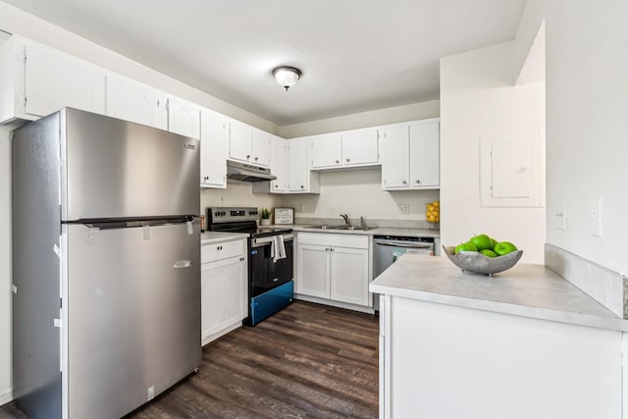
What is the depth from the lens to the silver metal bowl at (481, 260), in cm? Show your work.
Edges: (442, 249), (522, 254)
True span parallel to the image plane ~ 30.5 cm
Span in the image = sqrt((522 - 442)**2 + (254 - 249)**2) = 80 px
Focal length ~ 280 px
Depth = focal length * true span / span in the image = 280 * 30.5 / 80 = 106.8 cm
